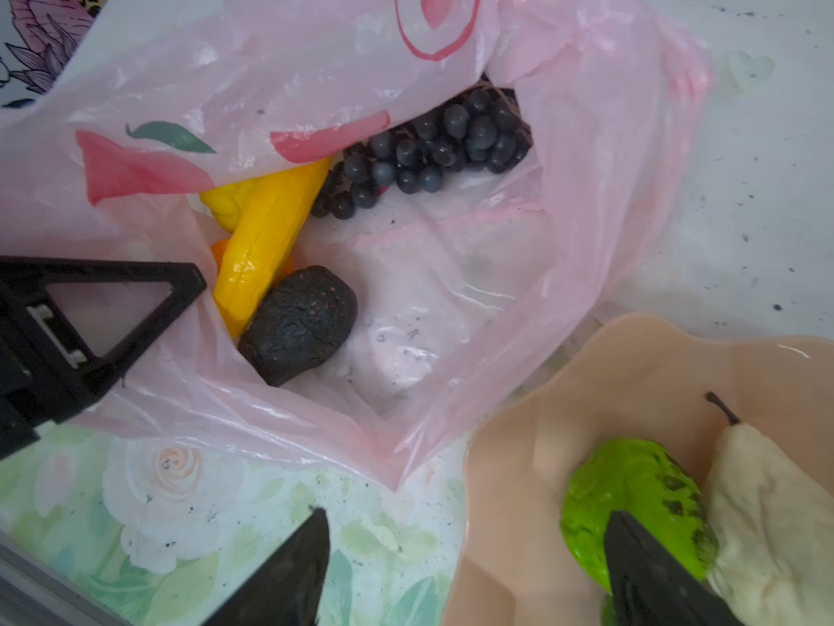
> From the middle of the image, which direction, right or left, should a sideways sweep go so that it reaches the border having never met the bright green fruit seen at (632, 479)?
left
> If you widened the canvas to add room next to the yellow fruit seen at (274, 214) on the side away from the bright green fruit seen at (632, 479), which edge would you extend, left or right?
left
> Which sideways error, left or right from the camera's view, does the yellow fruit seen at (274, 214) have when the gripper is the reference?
left
